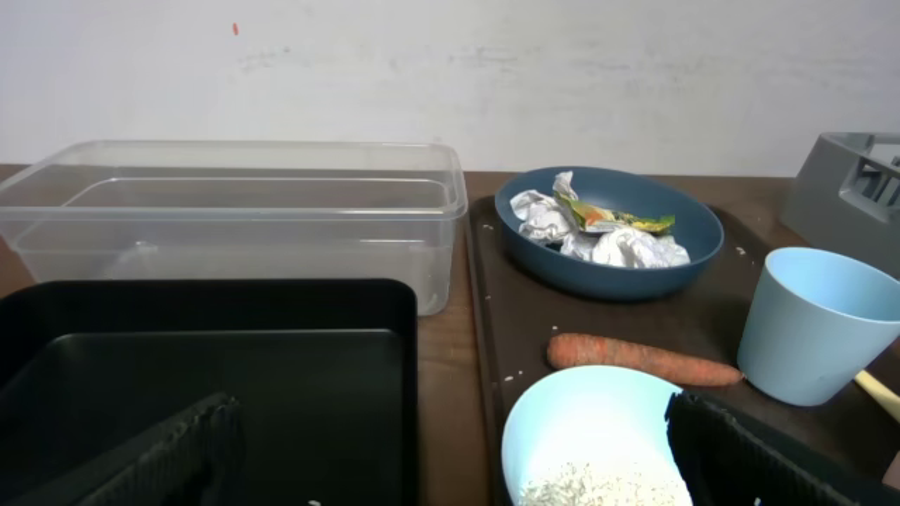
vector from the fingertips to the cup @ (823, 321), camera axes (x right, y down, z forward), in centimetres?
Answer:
20.9, 0.4, 15.9
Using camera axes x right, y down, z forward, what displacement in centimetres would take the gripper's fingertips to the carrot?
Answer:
8.4, 3.0, 21.0
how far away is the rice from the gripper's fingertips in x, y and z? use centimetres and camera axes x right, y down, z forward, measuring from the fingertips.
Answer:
9.5, 8.6, 14.1
